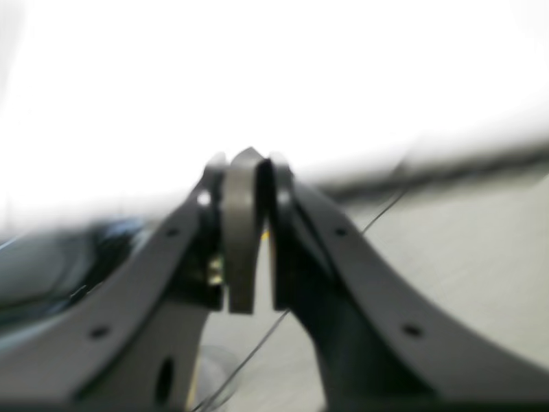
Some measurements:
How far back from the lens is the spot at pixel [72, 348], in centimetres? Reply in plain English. Along the camera's viewing axis, the spot at pixel [72, 348] is 5.4 centimetres out.
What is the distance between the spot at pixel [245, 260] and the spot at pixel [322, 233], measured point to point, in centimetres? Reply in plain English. The estimated distance from the spot at pixel [322, 233] to the spot at pixel [245, 260] is 2.5 centimetres.
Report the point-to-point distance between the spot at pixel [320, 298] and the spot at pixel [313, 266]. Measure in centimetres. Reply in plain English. The vector from the spot at pixel [320, 298] to the spot at pixel [313, 266] has a length of 0.7 centimetres.
